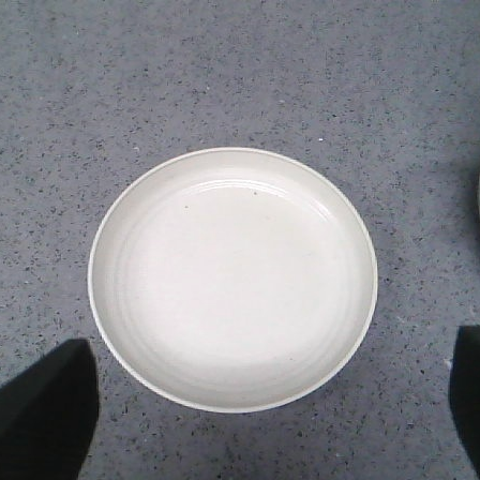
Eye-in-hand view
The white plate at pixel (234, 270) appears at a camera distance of 377 millimeters.
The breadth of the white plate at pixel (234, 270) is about 190 millimeters.
